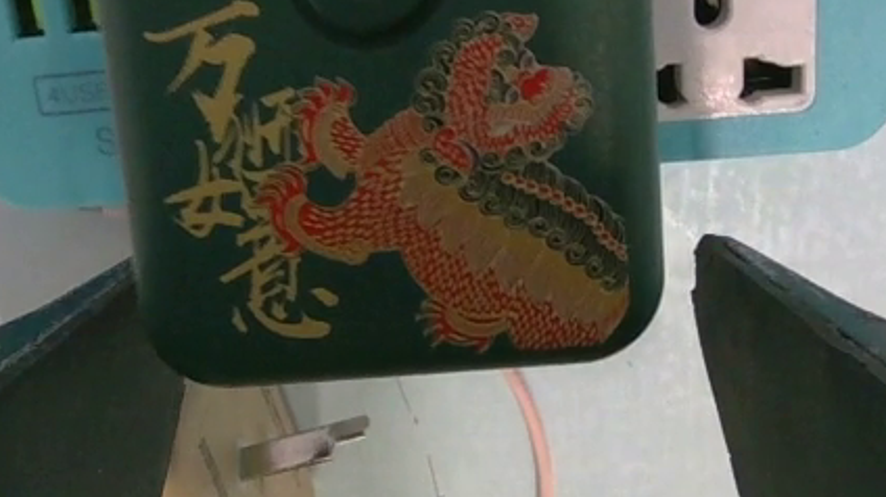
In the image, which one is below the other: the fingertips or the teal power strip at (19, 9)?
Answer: The fingertips.
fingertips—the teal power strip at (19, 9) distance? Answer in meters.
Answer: 0.081 meters.
